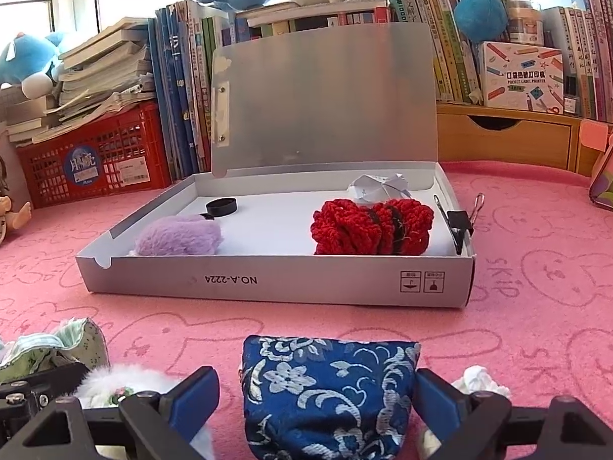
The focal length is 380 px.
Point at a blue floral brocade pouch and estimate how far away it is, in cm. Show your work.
Position in the image: (327, 397)
Opposite edges: (242, 404), (411, 411)
Apparent size = √((411 - 242)² + (411 - 404)²) = 169 px
Real size ≈ 5.8 cm
Distance from the camera = focal length · real size / apparent size = 380 · 5.8 / 169 = 13.0 cm
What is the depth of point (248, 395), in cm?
12.3
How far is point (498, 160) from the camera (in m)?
0.457
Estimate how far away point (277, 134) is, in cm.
48.8
